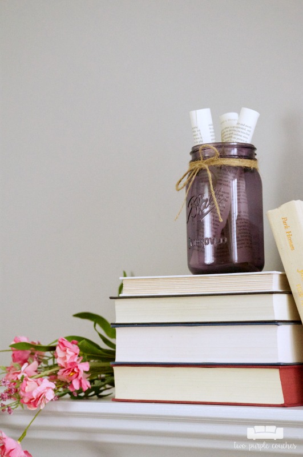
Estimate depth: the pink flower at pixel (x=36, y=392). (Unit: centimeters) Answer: 72.2 centimeters
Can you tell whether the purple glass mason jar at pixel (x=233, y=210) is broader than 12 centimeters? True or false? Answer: false
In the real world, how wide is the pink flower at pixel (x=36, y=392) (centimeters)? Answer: 3.5 centimeters
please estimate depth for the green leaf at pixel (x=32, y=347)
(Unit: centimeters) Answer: 78.8 centimeters
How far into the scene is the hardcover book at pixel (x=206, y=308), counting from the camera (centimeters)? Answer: 72.0 centimeters
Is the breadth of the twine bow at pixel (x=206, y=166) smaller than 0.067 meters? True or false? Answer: false
